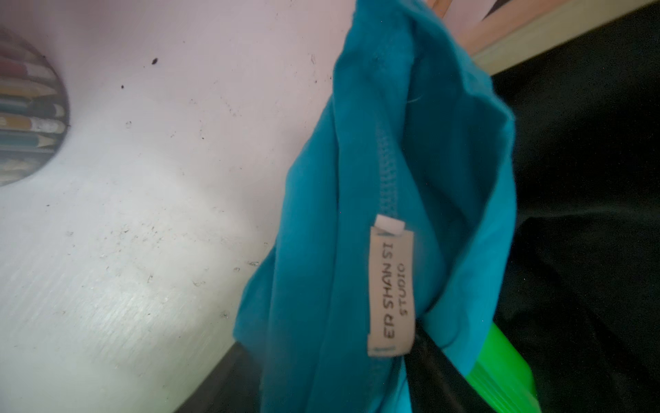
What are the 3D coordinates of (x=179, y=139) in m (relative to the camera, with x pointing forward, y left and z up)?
(0.150, 0.099, 0.039)

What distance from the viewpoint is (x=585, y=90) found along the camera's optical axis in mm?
85

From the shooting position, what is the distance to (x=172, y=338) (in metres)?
0.155

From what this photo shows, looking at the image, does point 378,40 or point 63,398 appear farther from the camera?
point 63,398

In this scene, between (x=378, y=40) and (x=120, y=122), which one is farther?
(x=120, y=122)

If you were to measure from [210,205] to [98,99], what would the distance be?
0.084m

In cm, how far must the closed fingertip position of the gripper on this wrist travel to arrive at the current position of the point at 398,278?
4.1

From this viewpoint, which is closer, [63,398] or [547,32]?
[547,32]

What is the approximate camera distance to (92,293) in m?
0.140

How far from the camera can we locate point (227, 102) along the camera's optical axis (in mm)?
158

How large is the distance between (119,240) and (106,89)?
8.5 cm

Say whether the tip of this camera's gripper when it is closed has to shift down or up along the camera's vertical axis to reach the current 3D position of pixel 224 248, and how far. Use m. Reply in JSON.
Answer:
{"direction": "up", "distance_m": 0.020}

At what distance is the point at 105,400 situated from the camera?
0.145 m

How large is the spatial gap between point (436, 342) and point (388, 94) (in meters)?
0.084

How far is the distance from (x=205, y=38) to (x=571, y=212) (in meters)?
0.223

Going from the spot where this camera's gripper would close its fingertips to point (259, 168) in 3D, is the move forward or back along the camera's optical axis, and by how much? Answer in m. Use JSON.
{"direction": "forward", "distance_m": 0.072}

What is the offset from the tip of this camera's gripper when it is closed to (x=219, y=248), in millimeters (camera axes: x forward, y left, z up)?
(66, 78, 21)

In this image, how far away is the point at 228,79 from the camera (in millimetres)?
158

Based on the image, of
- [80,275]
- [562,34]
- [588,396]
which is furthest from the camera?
[80,275]

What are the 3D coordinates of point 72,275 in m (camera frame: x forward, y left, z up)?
(0.136, 0.153, -0.040)

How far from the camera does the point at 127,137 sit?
0.463 feet

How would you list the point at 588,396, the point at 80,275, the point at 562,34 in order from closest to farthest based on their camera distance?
the point at 562,34, the point at 588,396, the point at 80,275

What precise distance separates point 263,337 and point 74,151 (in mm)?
155

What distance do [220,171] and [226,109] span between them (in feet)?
0.132

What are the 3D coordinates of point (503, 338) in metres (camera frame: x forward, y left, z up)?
(0.121, -0.090, -0.066)

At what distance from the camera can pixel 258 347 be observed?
76 millimetres

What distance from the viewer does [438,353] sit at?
0.070 m
